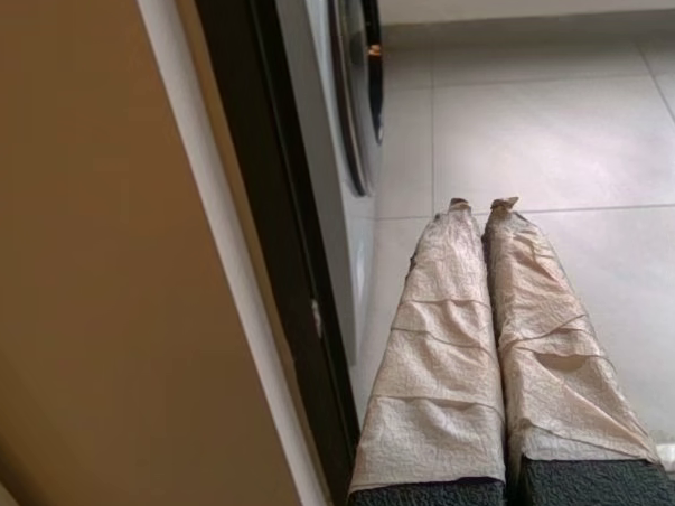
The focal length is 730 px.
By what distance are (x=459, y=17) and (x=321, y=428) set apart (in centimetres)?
172.5

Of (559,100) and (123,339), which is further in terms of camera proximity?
(559,100)

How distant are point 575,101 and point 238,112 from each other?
1.553 metres

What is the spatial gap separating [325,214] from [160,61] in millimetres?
567

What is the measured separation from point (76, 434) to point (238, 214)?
0.283 m

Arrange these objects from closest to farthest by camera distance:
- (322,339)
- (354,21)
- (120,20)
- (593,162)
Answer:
1. (120,20)
2. (322,339)
3. (354,21)
4. (593,162)

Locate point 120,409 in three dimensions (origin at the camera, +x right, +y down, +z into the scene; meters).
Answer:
(-0.196, 0.143, 0.689)

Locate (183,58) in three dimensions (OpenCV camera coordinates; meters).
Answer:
(-0.102, -0.131, 0.511)

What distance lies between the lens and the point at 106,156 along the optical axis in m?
0.504

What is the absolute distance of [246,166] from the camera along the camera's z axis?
0.602m

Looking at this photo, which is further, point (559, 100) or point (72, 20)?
point (559, 100)

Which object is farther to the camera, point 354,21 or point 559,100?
point 559,100

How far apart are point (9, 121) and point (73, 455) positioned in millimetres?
384

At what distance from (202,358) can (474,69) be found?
5.571 ft

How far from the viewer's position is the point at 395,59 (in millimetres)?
2221

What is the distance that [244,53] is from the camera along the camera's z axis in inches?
21.20

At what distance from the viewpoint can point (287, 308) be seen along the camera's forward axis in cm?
71.0

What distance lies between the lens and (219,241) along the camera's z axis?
555 mm

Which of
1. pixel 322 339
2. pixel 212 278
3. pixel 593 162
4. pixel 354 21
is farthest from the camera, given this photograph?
pixel 593 162

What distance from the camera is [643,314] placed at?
1287mm

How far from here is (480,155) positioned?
5.822 feet

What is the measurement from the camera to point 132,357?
63.8 centimetres

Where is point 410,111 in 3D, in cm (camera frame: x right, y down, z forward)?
(20.3, -38.4, 198.7)
